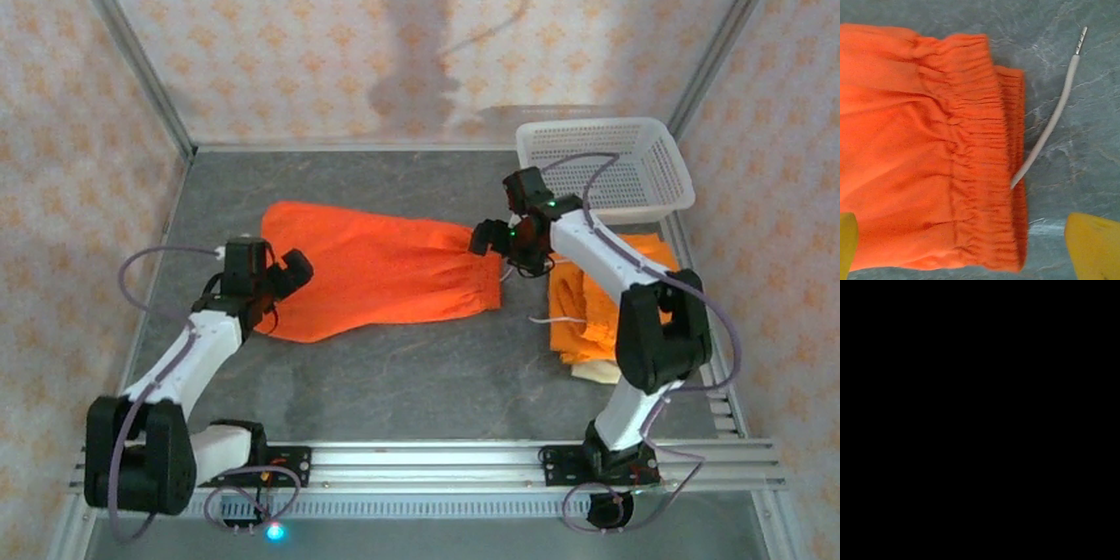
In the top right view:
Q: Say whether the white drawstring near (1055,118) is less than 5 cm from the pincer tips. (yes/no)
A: no
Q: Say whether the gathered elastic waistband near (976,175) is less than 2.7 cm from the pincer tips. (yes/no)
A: no
